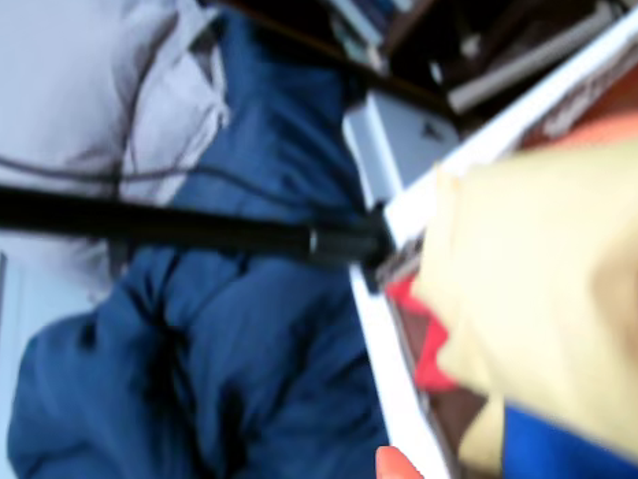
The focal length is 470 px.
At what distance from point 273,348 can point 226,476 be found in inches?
5.62

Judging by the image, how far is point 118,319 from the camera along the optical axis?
628mm

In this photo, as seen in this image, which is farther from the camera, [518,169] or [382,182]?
[382,182]

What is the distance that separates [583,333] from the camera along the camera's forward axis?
0.109 meters

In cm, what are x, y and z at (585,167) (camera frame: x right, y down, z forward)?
(6.9, -1.9, 12.0)

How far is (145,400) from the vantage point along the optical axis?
53.6 cm

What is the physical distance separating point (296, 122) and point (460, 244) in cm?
57.6

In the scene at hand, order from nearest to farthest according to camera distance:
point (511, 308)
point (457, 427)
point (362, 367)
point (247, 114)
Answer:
point (511, 308) → point (457, 427) → point (362, 367) → point (247, 114)

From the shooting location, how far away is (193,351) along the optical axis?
23.52 inches

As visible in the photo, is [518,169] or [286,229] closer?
[518,169]

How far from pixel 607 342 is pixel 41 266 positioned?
1.196m

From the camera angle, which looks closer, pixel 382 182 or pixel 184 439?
pixel 184 439

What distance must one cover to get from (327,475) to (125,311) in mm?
345

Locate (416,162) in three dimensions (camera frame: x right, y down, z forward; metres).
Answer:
(0.154, -0.122, 0.736)

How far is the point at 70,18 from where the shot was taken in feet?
2.677

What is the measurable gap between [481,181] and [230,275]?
478 millimetres

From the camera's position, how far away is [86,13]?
0.798 m

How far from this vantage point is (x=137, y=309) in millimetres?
638

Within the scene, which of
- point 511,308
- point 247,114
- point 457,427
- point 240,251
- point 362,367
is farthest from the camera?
point 247,114

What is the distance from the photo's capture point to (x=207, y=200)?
0.786 meters

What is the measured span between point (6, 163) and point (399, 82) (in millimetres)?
762

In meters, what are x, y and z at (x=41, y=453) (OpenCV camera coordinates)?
(-0.365, 0.283, 0.659)

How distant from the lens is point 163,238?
26.0 cm
